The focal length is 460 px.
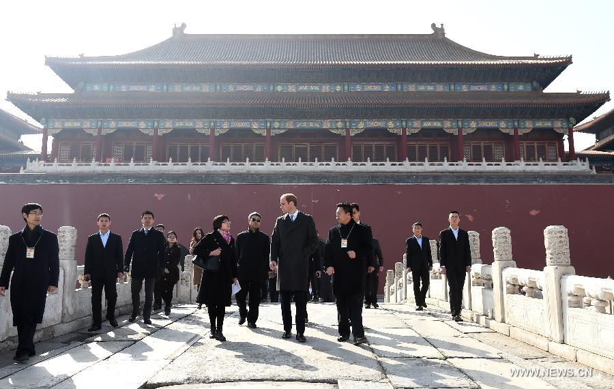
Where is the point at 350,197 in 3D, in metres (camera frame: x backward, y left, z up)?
(-14.52, -1.36, -0.09)

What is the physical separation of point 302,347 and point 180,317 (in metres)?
2.75

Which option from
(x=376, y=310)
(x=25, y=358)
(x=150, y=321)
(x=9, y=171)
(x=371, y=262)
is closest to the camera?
(x=25, y=358)

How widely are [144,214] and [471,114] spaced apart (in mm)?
13913

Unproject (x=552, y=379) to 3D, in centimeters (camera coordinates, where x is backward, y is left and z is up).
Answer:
(-311, -166, -125)

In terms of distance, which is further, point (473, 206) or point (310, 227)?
point (473, 206)

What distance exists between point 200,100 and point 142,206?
4410 mm

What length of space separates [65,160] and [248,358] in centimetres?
1646

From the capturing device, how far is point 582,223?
1423cm

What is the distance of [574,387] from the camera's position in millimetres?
2914

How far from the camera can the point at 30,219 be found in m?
4.00

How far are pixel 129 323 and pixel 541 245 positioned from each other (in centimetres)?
1271

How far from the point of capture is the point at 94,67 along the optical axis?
1795 centimetres

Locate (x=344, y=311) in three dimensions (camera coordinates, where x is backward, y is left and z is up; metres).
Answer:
(-4.34, -0.36, -1.11)

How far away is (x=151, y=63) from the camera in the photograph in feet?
59.6

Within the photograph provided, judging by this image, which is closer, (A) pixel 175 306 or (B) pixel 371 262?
(B) pixel 371 262

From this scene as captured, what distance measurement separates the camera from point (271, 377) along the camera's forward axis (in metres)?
2.96

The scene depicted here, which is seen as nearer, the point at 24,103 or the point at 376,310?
the point at 376,310

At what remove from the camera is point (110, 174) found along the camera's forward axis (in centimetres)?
1480

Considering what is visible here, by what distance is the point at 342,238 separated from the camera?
171 inches

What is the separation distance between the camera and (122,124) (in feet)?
55.6

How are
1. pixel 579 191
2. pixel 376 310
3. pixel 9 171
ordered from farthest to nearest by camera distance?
pixel 9 171 → pixel 579 191 → pixel 376 310

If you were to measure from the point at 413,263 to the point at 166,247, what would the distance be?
3693mm
